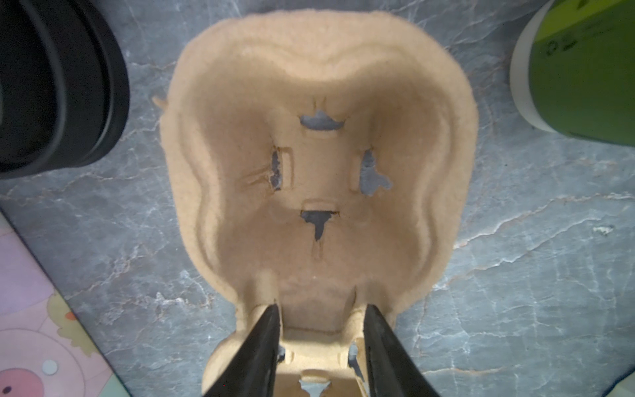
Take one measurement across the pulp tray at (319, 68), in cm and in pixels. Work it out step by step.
Physical size ~ 10.5 cm
Edge pixels: (179, 225), (469, 180)
Size in the image = sqrt((469 - 179)**2 + (225 - 180)**2) = 293 px
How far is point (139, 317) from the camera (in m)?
0.151
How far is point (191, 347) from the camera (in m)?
0.155
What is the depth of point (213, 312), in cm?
14.7
